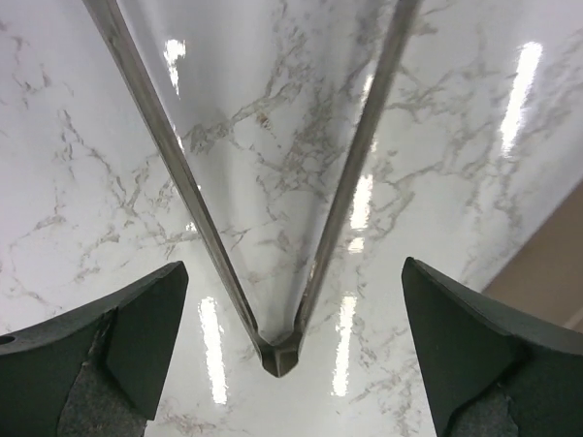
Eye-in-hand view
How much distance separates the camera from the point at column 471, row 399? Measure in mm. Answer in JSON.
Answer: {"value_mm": 90}
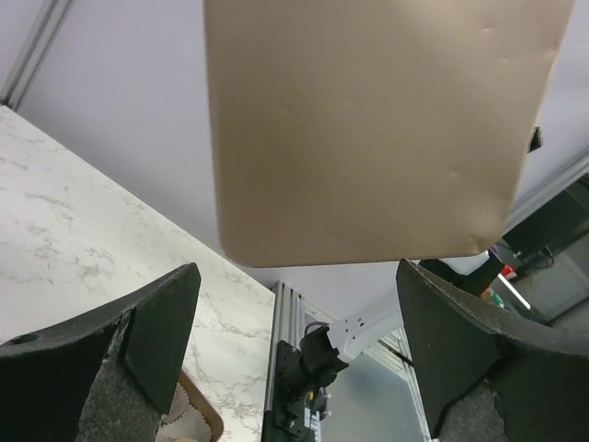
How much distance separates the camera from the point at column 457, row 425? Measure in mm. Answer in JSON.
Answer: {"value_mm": 92}
